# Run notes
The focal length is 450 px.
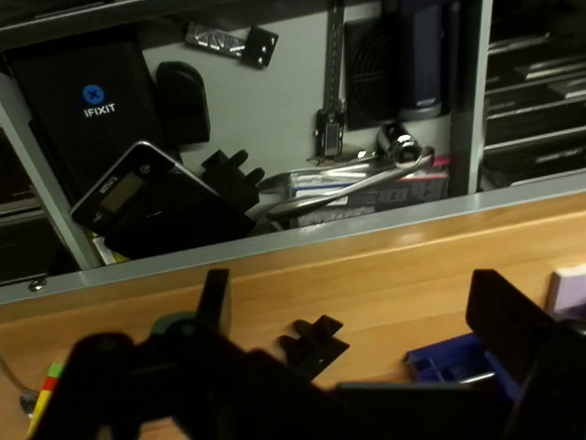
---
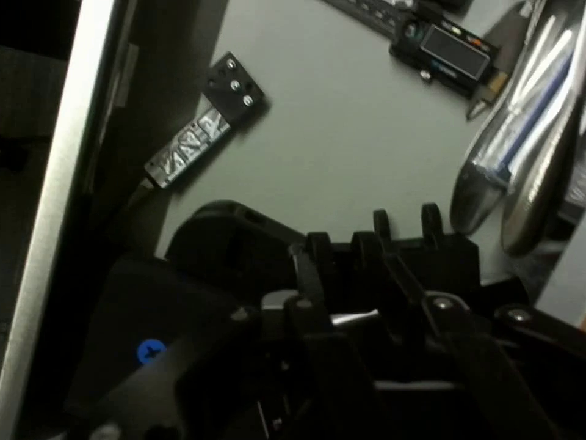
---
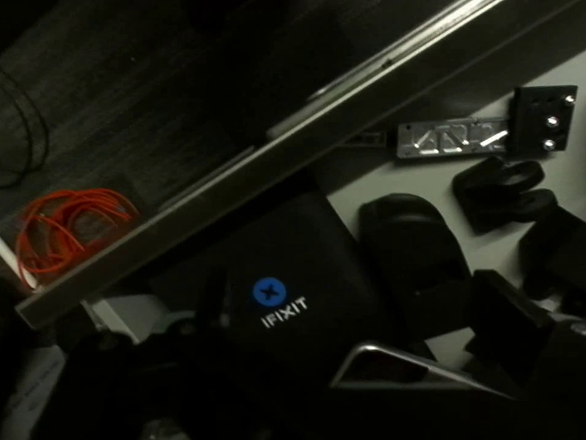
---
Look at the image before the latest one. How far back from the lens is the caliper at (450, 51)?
0.282 metres
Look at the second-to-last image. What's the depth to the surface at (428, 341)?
0.128 metres
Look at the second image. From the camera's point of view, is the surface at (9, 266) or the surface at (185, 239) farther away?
The surface at (9, 266)
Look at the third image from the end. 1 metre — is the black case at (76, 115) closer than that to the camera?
Yep
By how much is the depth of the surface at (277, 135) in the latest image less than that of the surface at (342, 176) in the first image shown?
0.355 metres
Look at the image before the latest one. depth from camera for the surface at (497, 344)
0.104 metres
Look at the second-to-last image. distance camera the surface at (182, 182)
0.315 metres
